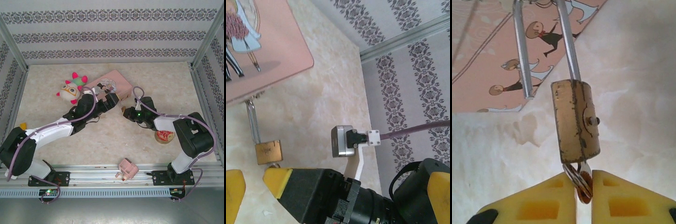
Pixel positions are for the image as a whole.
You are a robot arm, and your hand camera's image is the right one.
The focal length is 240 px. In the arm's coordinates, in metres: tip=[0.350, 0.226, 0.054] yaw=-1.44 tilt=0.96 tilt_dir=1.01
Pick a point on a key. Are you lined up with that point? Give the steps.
Key: at (581, 176)
Spot straight below the gripper: (644, 168)
Offset right in the image ≈ 0.011 m, after correcting for the viewing angle (in raw pixels, the point is left of the landing spot)
Offset up in the image ≈ 0.007 m, after correcting for the viewing angle (in raw pixels, the point is below the landing spot)
Image right, in the arm's axes = (cos(yaw), sin(yaw)) = (cos(-1.44), sin(-1.44)) = (0.130, -0.991)
Image up, in the arm's axes = (-sin(yaw), cos(yaw)) = (0.991, 0.130)
Move = offset right × image right + offset up × image up = 0.011 × (0.130, -0.991) + 0.007 × (0.991, 0.130) = (0.008, -0.010) m
Goal = tip + move = (0.350, 0.226) + (0.008, -0.010) = (0.358, 0.216) m
Length of the move = √(0.008² + (-0.010)²) = 0.013 m
Lined up (within 0.02 m)? 0.013 < 0.02, so yes
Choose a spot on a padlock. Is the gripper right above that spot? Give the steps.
Padlock: at (576, 122)
Spot straight below the gripper: (644, 168)
Offset right in the image ≈ 0.012 m, after correcting for the viewing angle (in raw pixels, the point is left of the landing spot)
Offset up in the image ≈ 0.025 m
Image right, in the arm's axes = (cos(yaw), sin(yaw)) = (cos(-1.44), sin(-1.44)) = (0.130, -0.991)
Image up, in the arm's axes = (-sin(yaw), cos(yaw)) = (0.991, 0.130)
Move = offset right × image right + offset up × image up = 0.012 × (0.130, -0.991) + 0.025 × (0.991, 0.130) = (0.026, -0.009) m
Goal = tip + move = (0.350, 0.226) + (0.026, -0.009) = (0.376, 0.217) m
Length of the move = √(0.026² + (-0.009)²) = 0.028 m
Lined up (within 0.02 m)? 0.028 ≥ 0.02, so no
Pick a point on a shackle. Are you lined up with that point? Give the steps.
Shackle: at (542, 12)
Spot straight below the gripper: (644, 168)
Offset right in the image ≈ -0.035 m
Offset up in the image ≈ 0.083 m
Image right, in the arm's axes = (cos(yaw), sin(yaw)) = (cos(-1.44), sin(-1.44)) = (0.130, -0.991)
Image up, in the arm's axes = (-sin(yaw), cos(yaw)) = (0.991, 0.130)
Move = offset right × image right + offset up × image up = -0.035 × (0.130, -0.991) + 0.083 × (0.991, 0.130) = (0.078, 0.045) m
Goal = tip + move = (0.350, 0.226) + (0.078, 0.045) = (0.428, 0.271) m
Length of the move = √(0.078² + 0.045²) = 0.090 m
Lined up (within 0.02 m)? 0.090 ≥ 0.02, so no
